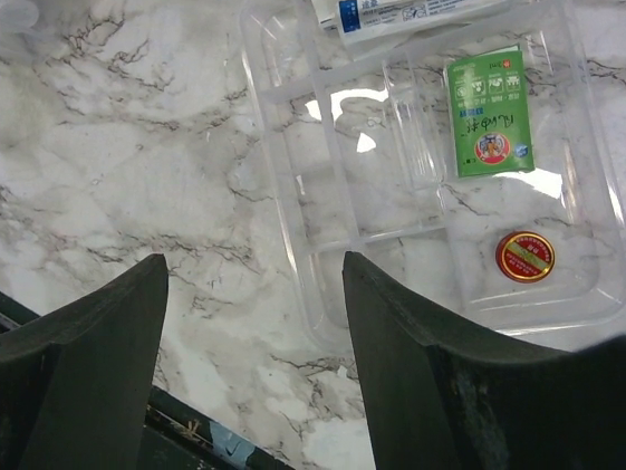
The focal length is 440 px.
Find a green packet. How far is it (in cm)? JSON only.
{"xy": [485, 84], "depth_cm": 20.6}
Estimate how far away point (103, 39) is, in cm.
29.9
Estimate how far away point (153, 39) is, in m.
0.29
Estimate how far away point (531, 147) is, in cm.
20.3
